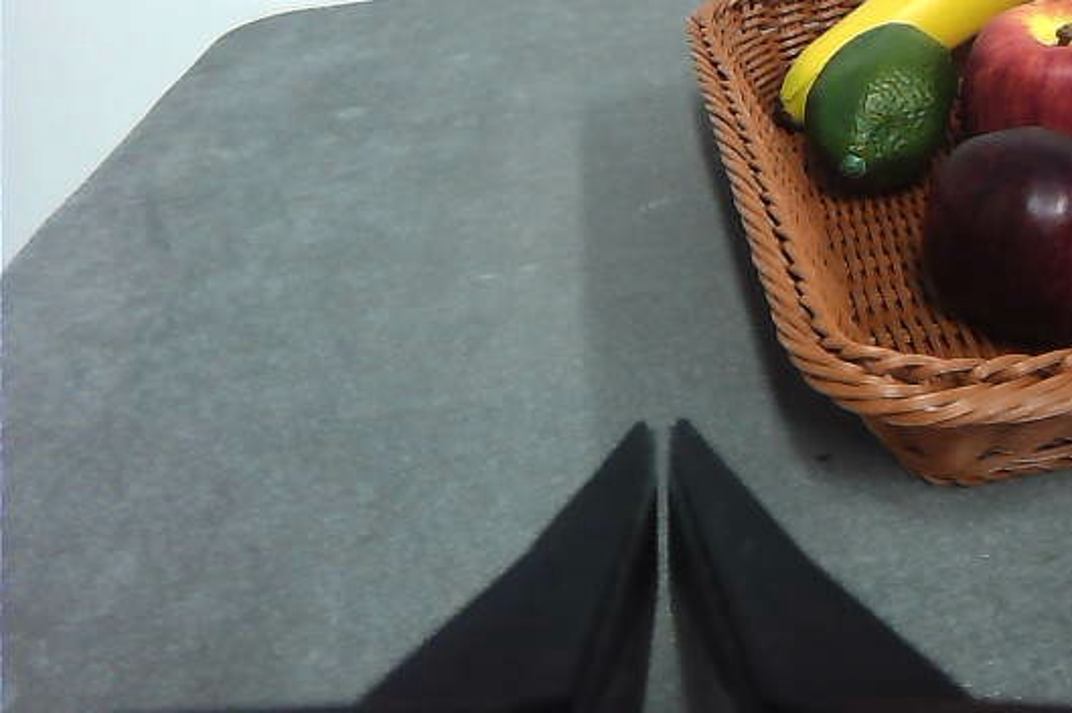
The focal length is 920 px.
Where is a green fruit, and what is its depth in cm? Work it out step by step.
Position in the image: (880, 100)
Opposite edges: (823, 70), (941, 137)
Size in pixels = √((941 − 823)² + (137 − 70)²) = 136 px
Physical size ≈ 5.3 cm
Distance = focal length × physical size / size in pixels = 920 × 5.3 / 136 = 35.9 cm
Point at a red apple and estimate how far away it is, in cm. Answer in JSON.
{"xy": [1068, 63], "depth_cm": 31.6}
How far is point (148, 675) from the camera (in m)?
0.236
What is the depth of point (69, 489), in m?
0.296
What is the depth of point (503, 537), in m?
0.261
